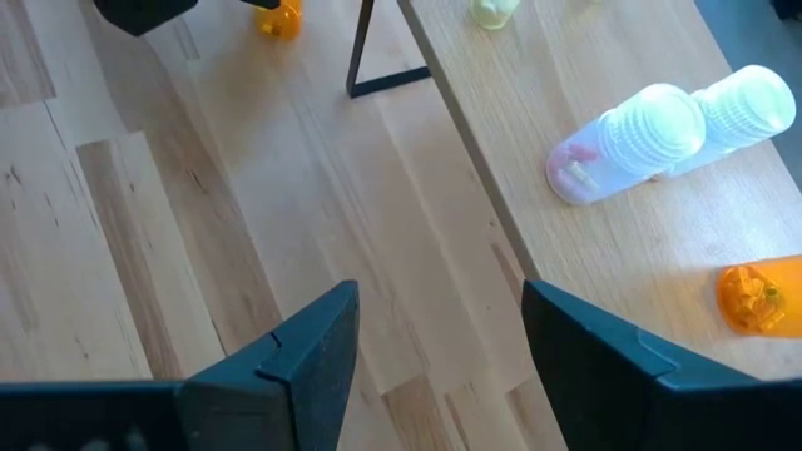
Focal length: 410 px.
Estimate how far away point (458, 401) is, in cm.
31.6
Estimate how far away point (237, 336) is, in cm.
28.4
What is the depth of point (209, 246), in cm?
29.3
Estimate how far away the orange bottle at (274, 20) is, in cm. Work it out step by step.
Actual span ≈ 3.7 cm
Opposite edges: (257, 20), (301, 20)
Span in the image = 301 − 257 = 44 px
Depth = focal length × actual span / span in the image = 410 × 3.7 / 44 = 34.5 cm
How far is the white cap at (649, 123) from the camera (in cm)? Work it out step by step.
Actual span ≈ 3.1 cm
Opposite edges: (635, 94), (671, 166)
Span in the image = √((671 − 635)² + (166 − 94)²) = 80 px
Depth = focal length × actual span / span in the image = 410 × 3.1 / 80 = 15.9 cm
